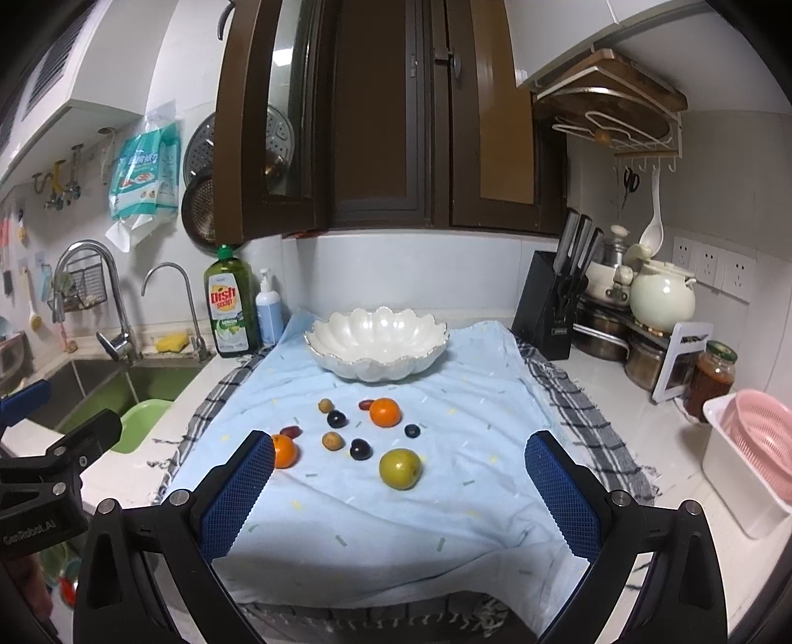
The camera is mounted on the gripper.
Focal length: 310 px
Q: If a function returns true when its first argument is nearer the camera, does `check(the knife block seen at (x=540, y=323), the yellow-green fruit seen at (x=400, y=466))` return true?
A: no
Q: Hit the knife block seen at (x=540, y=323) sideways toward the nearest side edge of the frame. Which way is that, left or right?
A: right
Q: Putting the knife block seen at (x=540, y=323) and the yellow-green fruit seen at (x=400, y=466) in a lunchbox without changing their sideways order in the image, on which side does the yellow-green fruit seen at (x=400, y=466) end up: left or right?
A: left
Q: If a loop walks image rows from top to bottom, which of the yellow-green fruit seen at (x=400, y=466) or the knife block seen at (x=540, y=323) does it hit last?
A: the yellow-green fruit
